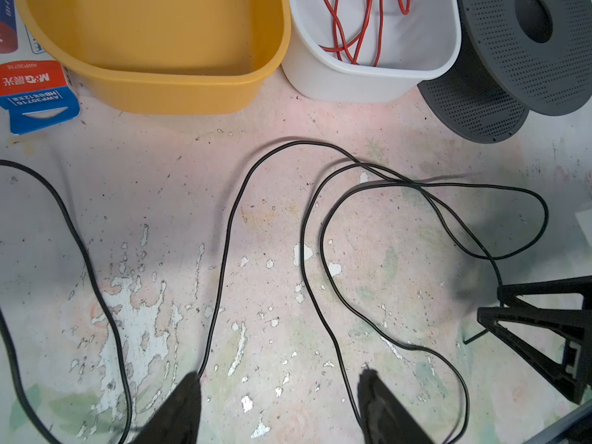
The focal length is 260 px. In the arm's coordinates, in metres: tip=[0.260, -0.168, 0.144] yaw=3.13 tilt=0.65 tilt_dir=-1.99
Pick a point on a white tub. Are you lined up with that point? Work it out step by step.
White tub: pixel (352, 81)
Going straight down, the gripper lands at: (227, 315)
Error right in the image ≈ 0.092 m
Error up in the image ≈ 0.181 m
Image right, in the arm's axes = (cos(yaw), sin(yaw)) = (cos(3.13), sin(3.13)) = (-1.000, 0.012)
Image up, in the arm's axes = (-sin(yaw), cos(yaw)) = (-0.012, -1.000)
Move = error right × image right + error up × image up = 0.092 × (-1.000, 0.012) + 0.181 × (-0.012, -1.000) = (-0.094, -0.180) m
Target = tip + move = (0.260, -0.168) + (-0.094, -0.180) = (0.166, -0.348) m
Length of the move = √((-0.094)² + (-0.180)²) = 0.203 m
Lined up (within 0.02 m)? 0.203 ≥ 0.02, so no
